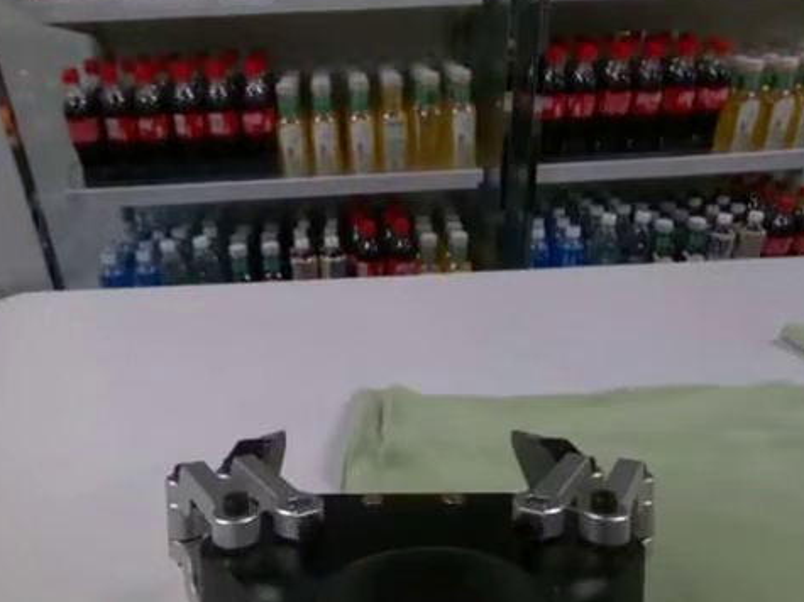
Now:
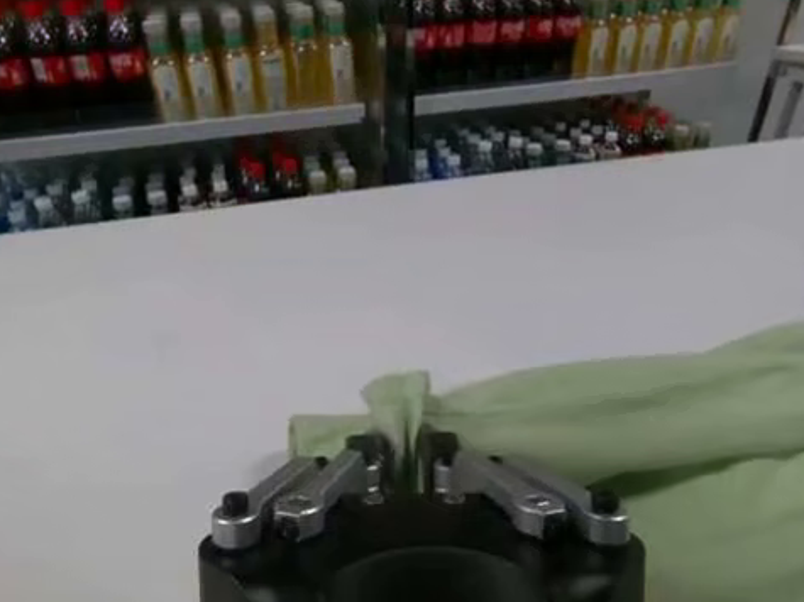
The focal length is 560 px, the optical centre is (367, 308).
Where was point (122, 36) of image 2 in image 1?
[256, 96]
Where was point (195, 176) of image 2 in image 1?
[308, 229]
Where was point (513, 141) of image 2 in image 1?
[640, 215]
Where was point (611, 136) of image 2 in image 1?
[756, 215]
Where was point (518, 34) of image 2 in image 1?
[655, 105]
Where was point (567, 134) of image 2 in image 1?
[703, 211]
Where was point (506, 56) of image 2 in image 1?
[640, 127]
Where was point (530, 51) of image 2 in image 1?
[667, 123]
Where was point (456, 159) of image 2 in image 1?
[575, 231]
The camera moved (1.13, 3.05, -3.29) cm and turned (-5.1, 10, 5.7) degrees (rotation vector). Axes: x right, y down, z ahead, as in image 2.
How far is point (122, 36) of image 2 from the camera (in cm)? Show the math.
In image 1: (256, 96)
Lens distortion: small
Corrected for the turn = (256, 96) rotated by (5.1, -10, -5.7) degrees = (117, 41)
Disparity in x = 117 - 122 = -5 px, too small to triangulate
Estimated depth: about 107.4 cm
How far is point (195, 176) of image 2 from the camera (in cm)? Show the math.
In image 1: (308, 229)
Lens distortion: small
Corrected for the turn = (308, 229) rotated by (5.1, -10, -5.7) degrees = (194, 185)
Disparity in y = 185 - 176 = 9 px, too small to triangulate
Estimated depth: about 131.3 cm
